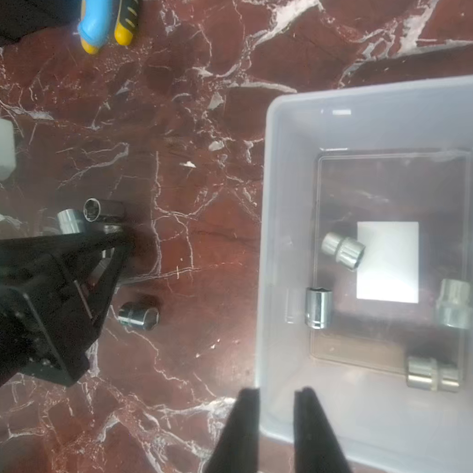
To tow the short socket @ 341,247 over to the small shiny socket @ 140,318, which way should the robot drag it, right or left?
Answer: Left.
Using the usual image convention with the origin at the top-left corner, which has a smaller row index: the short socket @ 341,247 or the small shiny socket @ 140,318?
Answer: The short socket.
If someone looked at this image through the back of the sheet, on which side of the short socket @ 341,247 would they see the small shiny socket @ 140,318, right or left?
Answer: Right.
